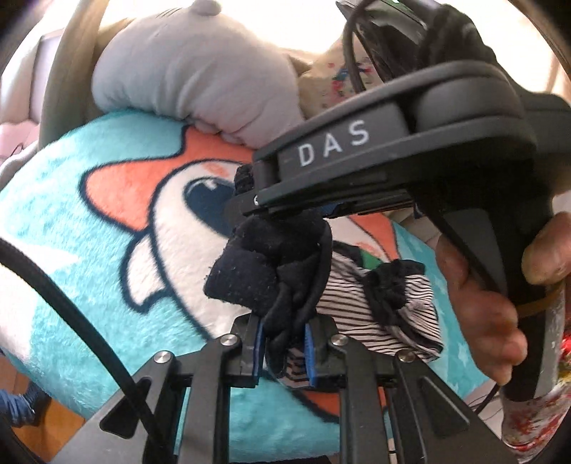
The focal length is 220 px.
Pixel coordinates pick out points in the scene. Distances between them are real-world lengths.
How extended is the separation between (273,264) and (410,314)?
0.615 ft

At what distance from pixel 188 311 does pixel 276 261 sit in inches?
3.08

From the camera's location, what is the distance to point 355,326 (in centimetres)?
19.0

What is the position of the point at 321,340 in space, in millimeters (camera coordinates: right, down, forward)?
(15, 41, 82)

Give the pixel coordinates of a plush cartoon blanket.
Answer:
(89, 228)

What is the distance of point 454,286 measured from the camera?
0.062 meters

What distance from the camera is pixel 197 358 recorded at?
0.233 ft

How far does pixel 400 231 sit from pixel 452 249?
17.20 inches

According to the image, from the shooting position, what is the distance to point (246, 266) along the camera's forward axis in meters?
0.096

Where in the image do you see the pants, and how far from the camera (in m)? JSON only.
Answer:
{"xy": [278, 271], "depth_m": 0.101}

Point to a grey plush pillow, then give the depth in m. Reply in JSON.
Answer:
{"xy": [200, 75], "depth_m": 0.212}

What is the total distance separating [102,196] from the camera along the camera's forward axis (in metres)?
0.143

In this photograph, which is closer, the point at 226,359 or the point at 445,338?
the point at 226,359

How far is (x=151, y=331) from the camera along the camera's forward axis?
0.365 ft

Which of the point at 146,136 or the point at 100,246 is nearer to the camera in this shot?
the point at 100,246

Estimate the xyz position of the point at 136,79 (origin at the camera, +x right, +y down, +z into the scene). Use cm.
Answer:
(-20.9, -22.9, 19.4)

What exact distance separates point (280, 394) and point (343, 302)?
108mm

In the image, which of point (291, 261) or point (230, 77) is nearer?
point (291, 261)

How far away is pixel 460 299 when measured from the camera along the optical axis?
0.060 meters

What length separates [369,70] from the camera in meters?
0.221
